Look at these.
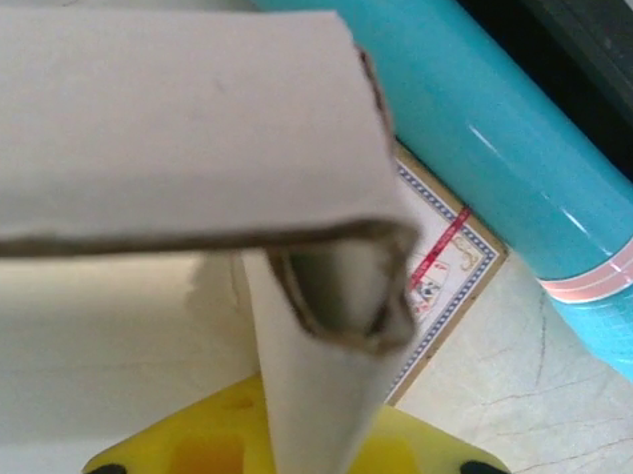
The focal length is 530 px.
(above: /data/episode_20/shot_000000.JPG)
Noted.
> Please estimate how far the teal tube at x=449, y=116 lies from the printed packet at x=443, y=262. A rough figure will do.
Around 40 millimetres
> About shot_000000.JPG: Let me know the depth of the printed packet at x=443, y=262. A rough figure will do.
Around 142 millimetres
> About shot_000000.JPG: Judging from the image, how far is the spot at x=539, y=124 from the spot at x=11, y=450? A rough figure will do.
Around 157 millimetres
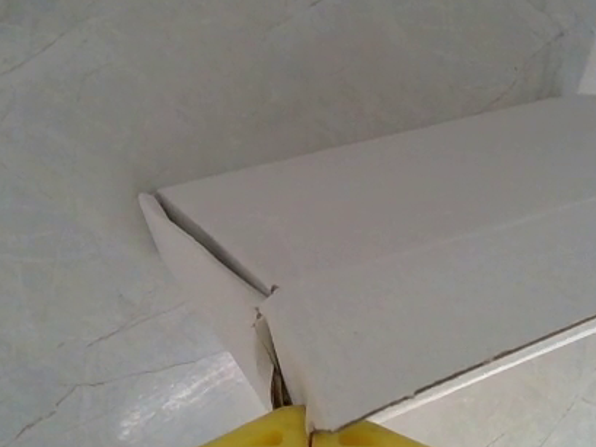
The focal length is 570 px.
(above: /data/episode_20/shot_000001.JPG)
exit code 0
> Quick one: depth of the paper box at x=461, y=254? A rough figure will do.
Around 114 millimetres
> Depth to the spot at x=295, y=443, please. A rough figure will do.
Around 77 millimetres
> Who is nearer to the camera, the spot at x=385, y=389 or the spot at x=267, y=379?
The spot at x=385, y=389
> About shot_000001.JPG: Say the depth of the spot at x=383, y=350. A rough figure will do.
Around 89 millimetres
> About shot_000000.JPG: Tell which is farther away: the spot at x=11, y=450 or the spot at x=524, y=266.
The spot at x=524, y=266
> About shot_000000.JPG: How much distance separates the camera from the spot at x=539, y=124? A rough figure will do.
Around 129 millimetres
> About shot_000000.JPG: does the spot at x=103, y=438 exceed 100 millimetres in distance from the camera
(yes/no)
Yes
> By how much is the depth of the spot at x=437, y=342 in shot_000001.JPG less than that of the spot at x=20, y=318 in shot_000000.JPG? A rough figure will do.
36 millimetres
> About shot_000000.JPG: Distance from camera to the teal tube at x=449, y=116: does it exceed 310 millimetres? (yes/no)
No
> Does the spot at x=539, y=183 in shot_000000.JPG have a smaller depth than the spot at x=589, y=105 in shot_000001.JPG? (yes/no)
Yes
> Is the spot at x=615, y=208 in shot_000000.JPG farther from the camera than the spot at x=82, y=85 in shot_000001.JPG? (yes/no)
No
